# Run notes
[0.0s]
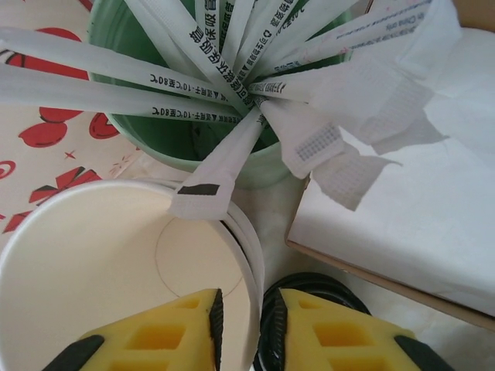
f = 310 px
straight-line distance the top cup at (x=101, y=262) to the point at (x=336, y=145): 13.1 cm
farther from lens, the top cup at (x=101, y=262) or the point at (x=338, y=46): the top cup at (x=101, y=262)
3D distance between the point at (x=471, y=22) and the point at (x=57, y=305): 32.1 cm
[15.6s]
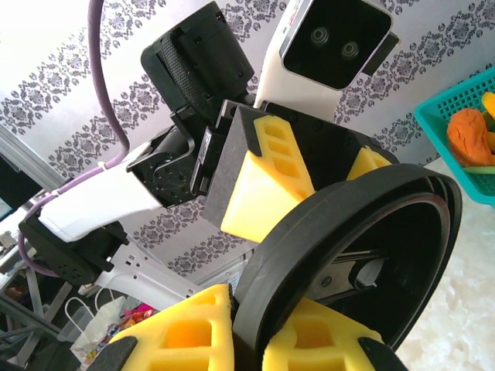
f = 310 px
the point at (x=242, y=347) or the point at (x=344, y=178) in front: the point at (x=242, y=347)
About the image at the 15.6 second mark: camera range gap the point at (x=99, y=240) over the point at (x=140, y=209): 10.5 cm
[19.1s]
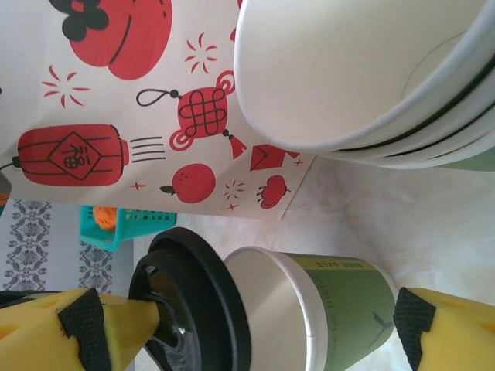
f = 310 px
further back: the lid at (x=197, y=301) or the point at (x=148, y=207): the point at (x=148, y=207)
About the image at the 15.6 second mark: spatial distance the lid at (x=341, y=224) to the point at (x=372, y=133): 70.7 cm
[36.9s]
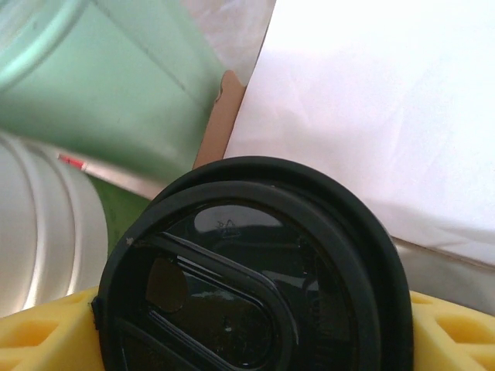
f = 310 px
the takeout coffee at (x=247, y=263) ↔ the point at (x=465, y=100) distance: 14.7 cm
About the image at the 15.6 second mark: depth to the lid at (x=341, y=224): 6.1 cm
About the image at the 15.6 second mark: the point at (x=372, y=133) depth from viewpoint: 70.0 cm
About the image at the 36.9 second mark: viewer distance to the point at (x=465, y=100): 15.3 cm
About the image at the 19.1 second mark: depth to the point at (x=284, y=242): 31.0 cm
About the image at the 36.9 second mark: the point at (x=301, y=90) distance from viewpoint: 17.9 cm
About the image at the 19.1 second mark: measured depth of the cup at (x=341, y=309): 15.7 cm
